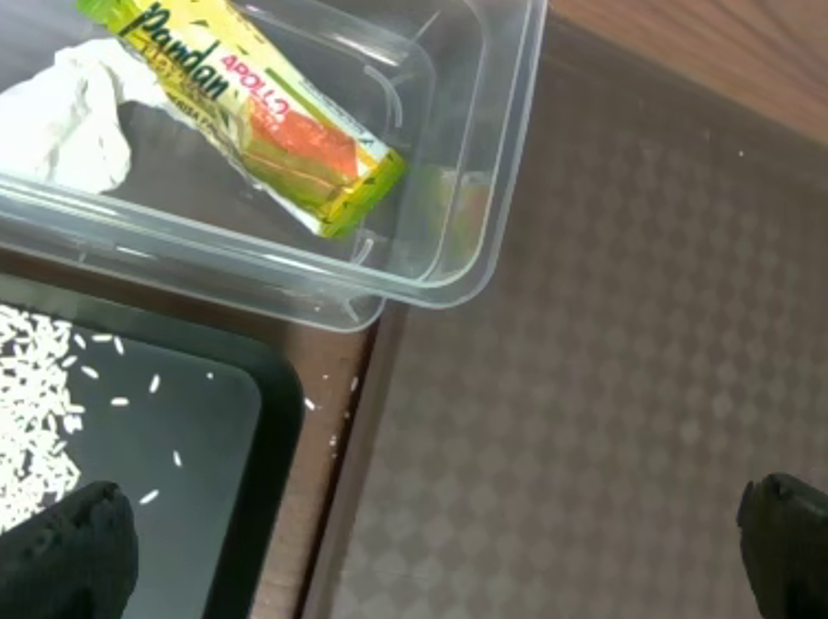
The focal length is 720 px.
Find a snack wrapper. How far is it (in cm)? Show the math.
Pixel: (280, 130)
Edges: (200, 128), (276, 48)
Size in the image = sqrt((276 - 200)**2 + (128 - 48)**2) = 110 px
Actual size ~ 4.4 cm
Depth = focal length * actual size / size in the image = 720 * 4.4 / 110 = 28.8 cm
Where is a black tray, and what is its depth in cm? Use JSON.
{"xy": [225, 415], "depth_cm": 28.8}
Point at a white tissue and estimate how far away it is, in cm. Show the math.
Pixel: (49, 139)
Edges: (24, 83), (131, 152)
Size in the image = sqrt((131 - 24)**2 + (152 - 83)**2) = 127 px
Actual size ~ 4.3 cm
Depth = focal length * actual size / size in the image = 720 * 4.3 / 127 = 24.4 cm
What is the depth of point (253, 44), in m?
0.282
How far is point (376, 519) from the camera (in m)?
0.302
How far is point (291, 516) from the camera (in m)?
0.291
